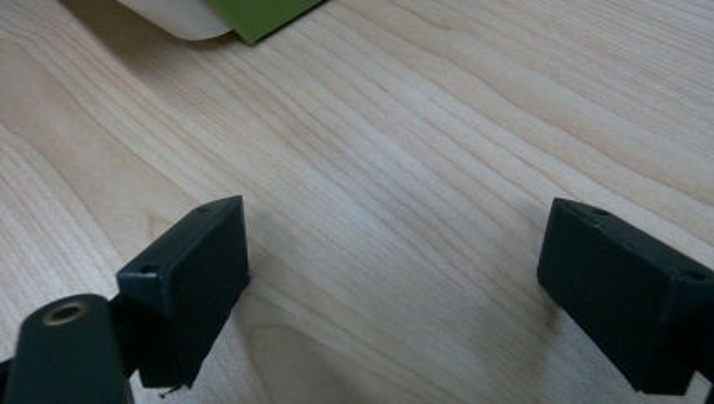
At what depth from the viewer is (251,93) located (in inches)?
5.18

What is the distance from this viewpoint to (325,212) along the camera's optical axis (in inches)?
4.30

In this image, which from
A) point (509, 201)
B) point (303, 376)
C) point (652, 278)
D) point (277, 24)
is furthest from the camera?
point (277, 24)

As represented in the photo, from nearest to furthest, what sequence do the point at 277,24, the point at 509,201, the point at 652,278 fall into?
1. the point at 652,278
2. the point at 509,201
3. the point at 277,24

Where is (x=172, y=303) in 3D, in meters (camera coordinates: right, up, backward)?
(-0.029, -0.016, -0.058)

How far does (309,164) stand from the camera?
0.12 m

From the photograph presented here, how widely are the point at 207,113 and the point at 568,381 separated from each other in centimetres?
13.3

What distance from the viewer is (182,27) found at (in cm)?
13.1

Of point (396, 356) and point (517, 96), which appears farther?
point (517, 96)

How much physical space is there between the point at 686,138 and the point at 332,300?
129mm

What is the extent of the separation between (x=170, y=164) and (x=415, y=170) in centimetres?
7.8

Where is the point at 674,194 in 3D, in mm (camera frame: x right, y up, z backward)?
(99, 2, -113)

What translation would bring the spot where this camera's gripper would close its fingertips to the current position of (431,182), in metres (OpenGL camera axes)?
(0.015, 0.012, -0.002)

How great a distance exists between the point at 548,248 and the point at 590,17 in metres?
0.12

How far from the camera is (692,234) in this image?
0.348 ft

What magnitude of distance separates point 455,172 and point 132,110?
0.372 ft

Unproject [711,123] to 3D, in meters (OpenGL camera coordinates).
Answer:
(0.123, 0.027, -0.126)

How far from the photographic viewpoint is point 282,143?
0.12 meters

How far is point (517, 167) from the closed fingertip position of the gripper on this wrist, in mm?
46

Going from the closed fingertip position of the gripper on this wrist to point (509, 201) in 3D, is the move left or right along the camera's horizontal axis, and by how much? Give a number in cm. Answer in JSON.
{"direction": "right", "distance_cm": 3.8}

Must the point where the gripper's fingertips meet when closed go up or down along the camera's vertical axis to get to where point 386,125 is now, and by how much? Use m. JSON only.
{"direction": "up", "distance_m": 0.032}

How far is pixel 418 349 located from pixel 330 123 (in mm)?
76

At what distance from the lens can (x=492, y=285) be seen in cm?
9.9

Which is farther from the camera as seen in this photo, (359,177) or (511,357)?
(359,177)

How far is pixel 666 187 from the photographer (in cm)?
11.4

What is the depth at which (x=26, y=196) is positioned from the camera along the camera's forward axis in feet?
0.37
